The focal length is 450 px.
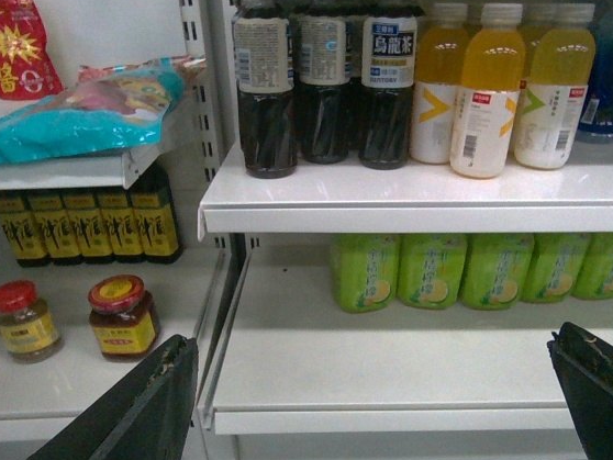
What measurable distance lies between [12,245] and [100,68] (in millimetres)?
363

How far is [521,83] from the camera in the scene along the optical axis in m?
0.54

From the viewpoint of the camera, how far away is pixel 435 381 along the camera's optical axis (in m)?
0.59

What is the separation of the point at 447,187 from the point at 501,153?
7.6 cm

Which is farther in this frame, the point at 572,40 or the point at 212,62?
the point at 212,62

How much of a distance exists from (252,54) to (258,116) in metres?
0.07

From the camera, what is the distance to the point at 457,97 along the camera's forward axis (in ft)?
1.67

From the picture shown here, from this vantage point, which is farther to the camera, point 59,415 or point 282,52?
point 59,415

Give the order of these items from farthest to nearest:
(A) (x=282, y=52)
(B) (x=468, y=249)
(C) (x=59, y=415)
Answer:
1. (B) (x=468, y=249)
2. (C) (x=59, y=415)
3. (A) (x=282, y=52)

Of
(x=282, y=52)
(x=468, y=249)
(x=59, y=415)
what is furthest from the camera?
(x=468, y=249)

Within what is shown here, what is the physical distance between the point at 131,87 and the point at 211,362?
395 mm

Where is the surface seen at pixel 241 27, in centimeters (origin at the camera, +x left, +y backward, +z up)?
(6.8, -47.0, 21.1)

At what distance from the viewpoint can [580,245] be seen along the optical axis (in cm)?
65.6

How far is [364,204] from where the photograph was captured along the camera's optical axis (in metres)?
0.48

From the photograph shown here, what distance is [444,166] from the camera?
563mm

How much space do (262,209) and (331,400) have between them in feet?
0.90

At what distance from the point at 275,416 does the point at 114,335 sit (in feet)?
0.80

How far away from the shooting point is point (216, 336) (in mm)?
716

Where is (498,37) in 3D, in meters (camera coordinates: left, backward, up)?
(-0.203, -0.463, 0.205)

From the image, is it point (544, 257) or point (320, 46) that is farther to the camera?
point (544, 257)

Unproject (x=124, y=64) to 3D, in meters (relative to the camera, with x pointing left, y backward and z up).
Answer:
(0.298, -0.751, 0.273)

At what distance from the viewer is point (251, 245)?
0.91 metres

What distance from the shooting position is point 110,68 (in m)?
0.75
